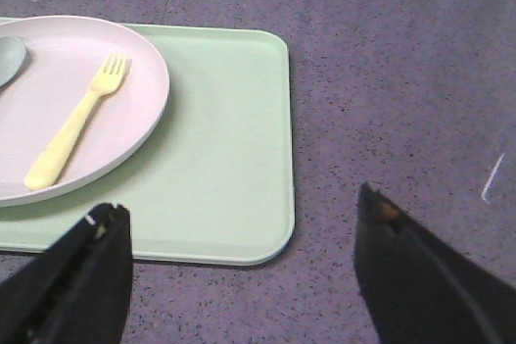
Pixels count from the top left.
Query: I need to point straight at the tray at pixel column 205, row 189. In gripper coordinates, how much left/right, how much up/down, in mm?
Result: left by 24 mm / down by 116 mm
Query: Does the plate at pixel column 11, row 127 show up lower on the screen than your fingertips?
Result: no
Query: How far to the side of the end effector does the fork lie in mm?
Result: left by 145 mm
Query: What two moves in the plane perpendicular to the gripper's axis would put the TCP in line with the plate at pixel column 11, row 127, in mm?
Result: left by 190 mm / down by 92 mm
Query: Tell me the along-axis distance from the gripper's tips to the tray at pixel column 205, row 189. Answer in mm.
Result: 216 mm
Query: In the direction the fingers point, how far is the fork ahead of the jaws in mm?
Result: 227 mm
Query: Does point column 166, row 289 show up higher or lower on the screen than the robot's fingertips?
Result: lower
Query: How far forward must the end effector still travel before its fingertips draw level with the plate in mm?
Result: 275 mm
